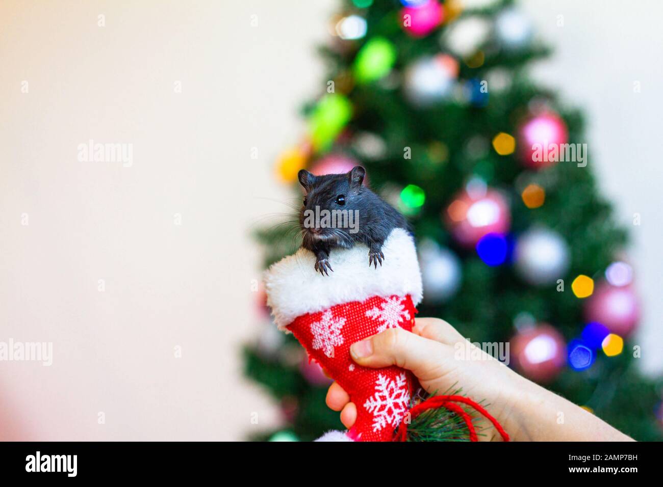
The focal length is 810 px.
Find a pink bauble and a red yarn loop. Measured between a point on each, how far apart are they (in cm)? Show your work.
Pink bauble: pixel (477, 216), depth ≈ 72.3 cm
Red yarn loop: pixel (453, 409), depth ≈ 45.3 cm
Difference in the image plane ≈ 13.2 cm
Depth difference = 72.3 - 45.3 = 27.0 cm
Distance = √(difference in the image plane² + depth difference²) = √(13.2² + 27.0²) = 30.1 cm
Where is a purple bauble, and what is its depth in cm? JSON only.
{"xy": [614, 308], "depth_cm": 76.0}
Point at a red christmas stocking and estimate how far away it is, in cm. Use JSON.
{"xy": [353, 322], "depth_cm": 47.3}
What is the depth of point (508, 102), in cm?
74.8
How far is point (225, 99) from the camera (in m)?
1.003
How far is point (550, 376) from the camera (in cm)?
75.5
